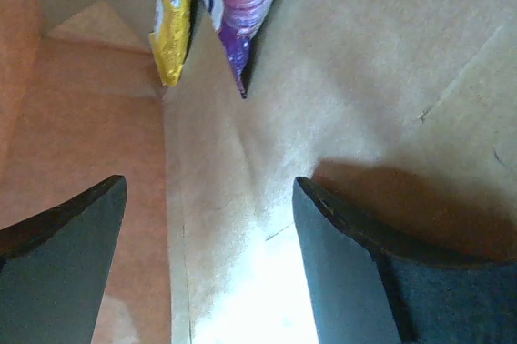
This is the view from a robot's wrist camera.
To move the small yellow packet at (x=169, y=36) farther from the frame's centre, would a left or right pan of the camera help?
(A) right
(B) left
A
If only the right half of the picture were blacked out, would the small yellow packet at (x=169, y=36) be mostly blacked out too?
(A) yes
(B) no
B
